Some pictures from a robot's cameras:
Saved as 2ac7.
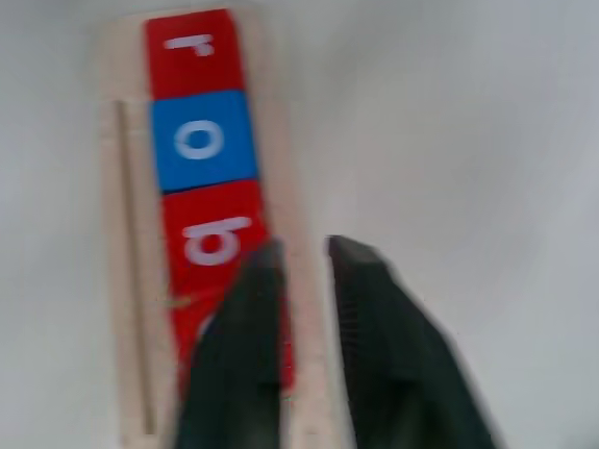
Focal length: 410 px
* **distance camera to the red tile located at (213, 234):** 11.5 cm
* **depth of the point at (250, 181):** 12.0 cm
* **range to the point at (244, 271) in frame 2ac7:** 8.1 cm
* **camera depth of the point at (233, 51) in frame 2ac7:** 13.1 cm
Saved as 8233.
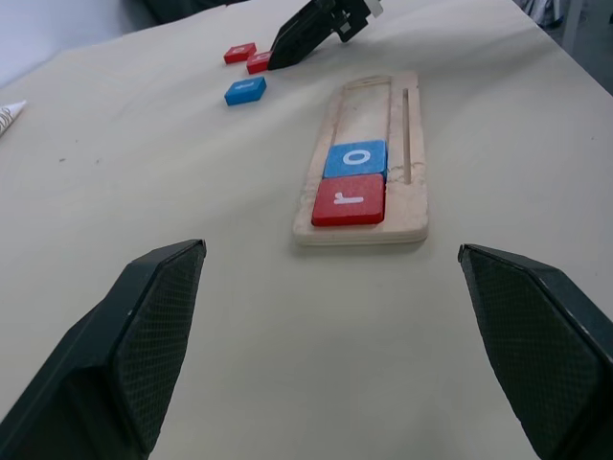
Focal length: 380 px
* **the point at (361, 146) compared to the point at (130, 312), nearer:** The point at (130, 312)
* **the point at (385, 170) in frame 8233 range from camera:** 20.4 cm
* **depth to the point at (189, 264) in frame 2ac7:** 11.4 cm
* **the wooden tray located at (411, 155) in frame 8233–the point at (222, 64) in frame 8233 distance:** 34.5 cm
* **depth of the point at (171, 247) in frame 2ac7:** 11.6 cm
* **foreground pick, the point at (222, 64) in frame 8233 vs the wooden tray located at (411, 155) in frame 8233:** The wooden tray located at (411, 155) in frame 8233
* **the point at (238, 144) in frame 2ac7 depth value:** 12.3 cm
